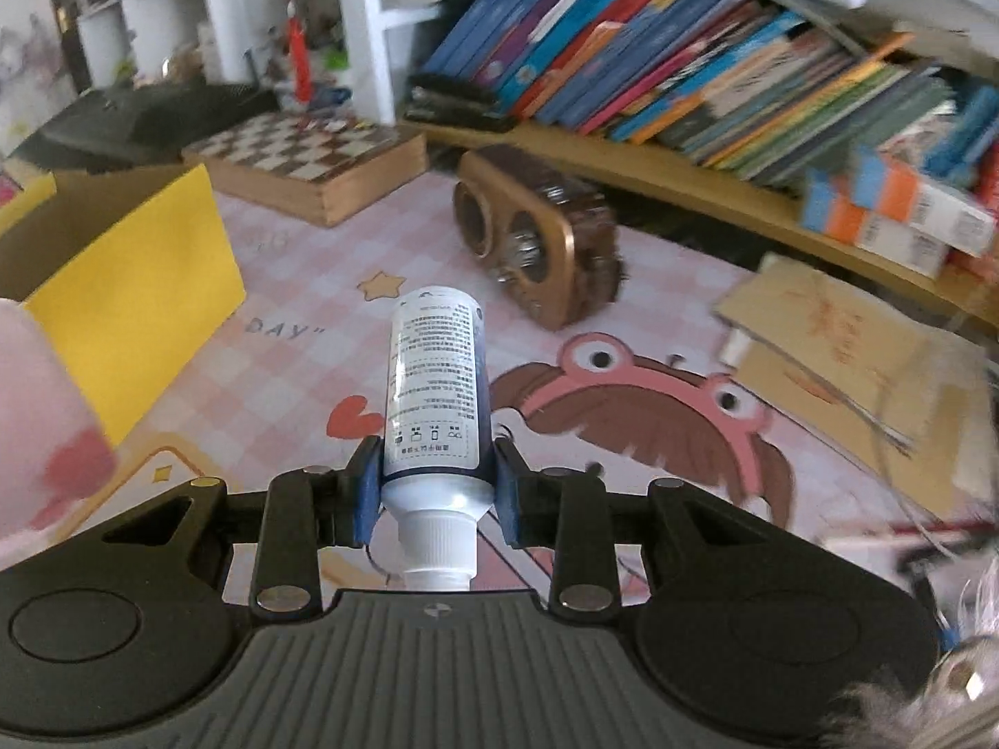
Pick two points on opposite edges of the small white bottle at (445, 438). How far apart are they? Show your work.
Actual size ≈ 2.8 cm
Endpoints: (385, 438), (490, 438)
Size in pixels = 490 − 385 = 105 px
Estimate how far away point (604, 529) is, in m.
0.074
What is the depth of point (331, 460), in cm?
27.1
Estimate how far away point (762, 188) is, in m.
0.396
